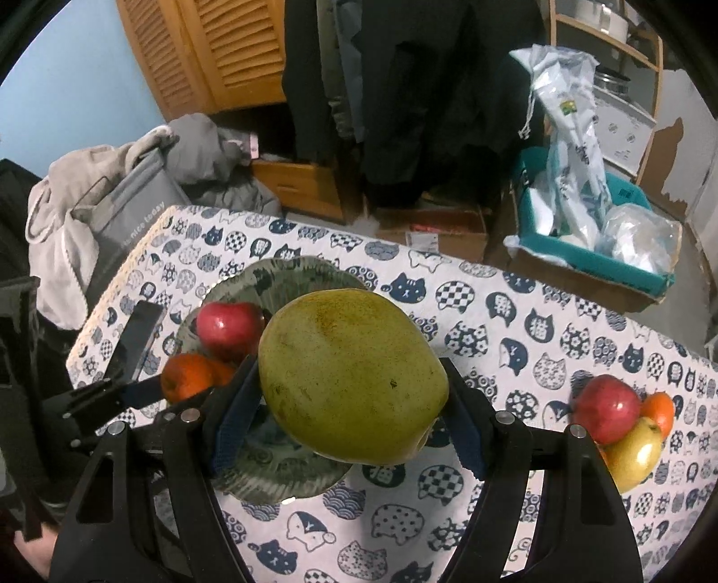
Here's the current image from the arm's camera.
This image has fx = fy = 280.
Input: which is deeper the big green pear @ (350, 375) or the spot at (549, 213)
Output: the spot at (549, 213)
Input: The spot at (258, 388) vs the spot at (449, 355), which is nearer the lens?
Output: the spot at (258, 388)
Input: How far away does the spot at (359, 191) sit from the point where this was shot, in mm? Roughly is fine.
Output: 829 millimeters
Input: How far into the scene is the spot at (368, 405), counting from the camera, in mm? Roughly is fine.
Output: 79 millimeters
Input: Is it the case that the spot at (308, 141) is closer to the camera than the spot at (560, 193)? Reply YES or NO.
Output: NO
